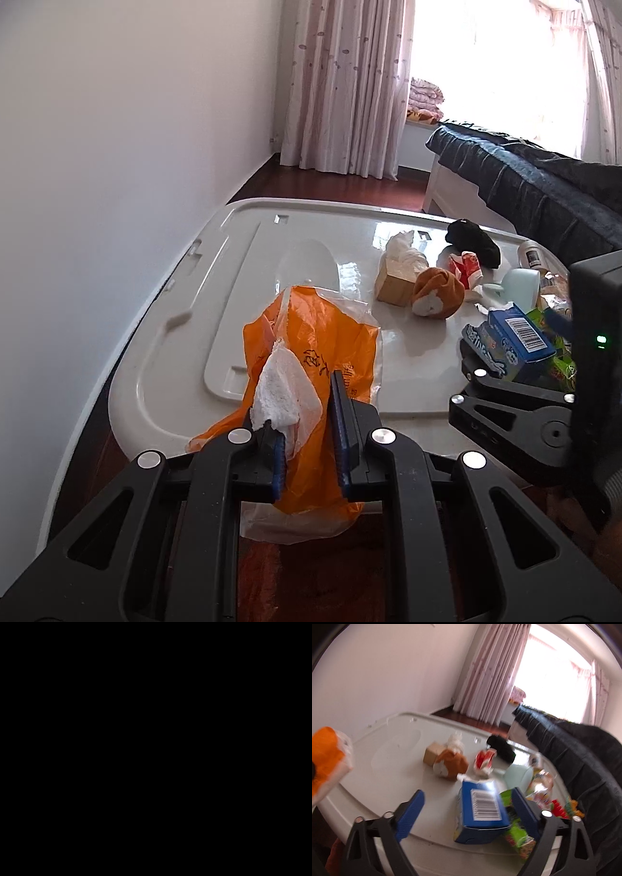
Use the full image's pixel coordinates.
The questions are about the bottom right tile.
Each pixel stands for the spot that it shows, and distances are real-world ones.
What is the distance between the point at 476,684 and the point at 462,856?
76.40 inches

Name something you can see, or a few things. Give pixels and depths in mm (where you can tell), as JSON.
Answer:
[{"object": "brown tissue box", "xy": [432, 755], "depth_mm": 208}, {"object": "pale green mug", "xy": [517, 774], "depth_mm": 221}, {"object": "tabletop", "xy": [390, 750], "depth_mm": 214}, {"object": "red-and-white wrapper", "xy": [484, 760], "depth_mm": 244}, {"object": "dark-covered sofa", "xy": [583, 760]}, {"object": "barcode", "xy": [482, 807], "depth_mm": 112}]

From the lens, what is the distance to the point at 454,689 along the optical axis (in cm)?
167.8

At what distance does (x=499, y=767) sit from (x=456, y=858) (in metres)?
0.23

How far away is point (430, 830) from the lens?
12.3 centimetres

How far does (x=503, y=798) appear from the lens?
143 millimetres

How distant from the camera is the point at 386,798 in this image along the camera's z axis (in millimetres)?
133

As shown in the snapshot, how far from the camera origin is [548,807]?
17.7 centimetres

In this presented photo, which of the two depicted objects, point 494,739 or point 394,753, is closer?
point 394,753

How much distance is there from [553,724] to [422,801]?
0.73 m

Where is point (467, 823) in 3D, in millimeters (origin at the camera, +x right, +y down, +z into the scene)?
(0, 58, 95)

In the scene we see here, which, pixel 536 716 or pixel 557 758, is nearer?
pixel 557 758

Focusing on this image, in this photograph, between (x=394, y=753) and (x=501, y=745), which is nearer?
(x=394, y=753)

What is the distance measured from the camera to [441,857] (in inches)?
3.89

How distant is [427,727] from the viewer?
344mm

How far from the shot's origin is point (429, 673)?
31.60 inches

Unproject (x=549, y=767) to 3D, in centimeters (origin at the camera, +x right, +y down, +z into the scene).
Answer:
(31.3, 3.4, 38.3)

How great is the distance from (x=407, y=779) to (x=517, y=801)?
0.16 meters
